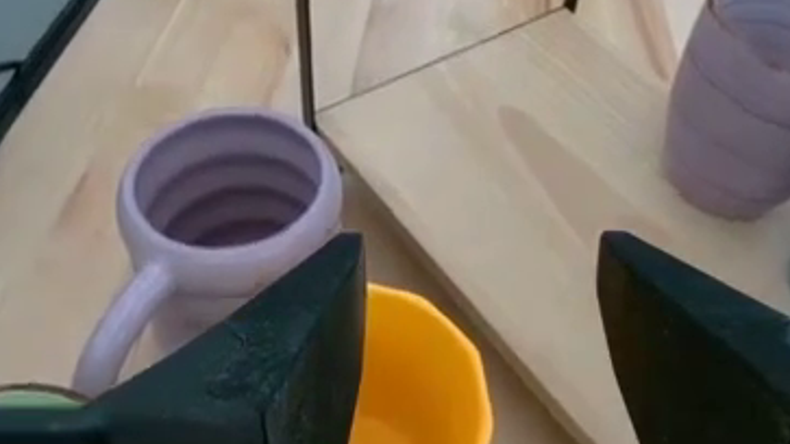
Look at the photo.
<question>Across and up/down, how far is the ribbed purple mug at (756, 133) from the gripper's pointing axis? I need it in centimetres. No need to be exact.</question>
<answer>right by 13 centimetres, then down by 5 centimetres</answer>
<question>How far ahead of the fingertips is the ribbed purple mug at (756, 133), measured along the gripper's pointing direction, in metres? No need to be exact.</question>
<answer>0.19 metres</answer>
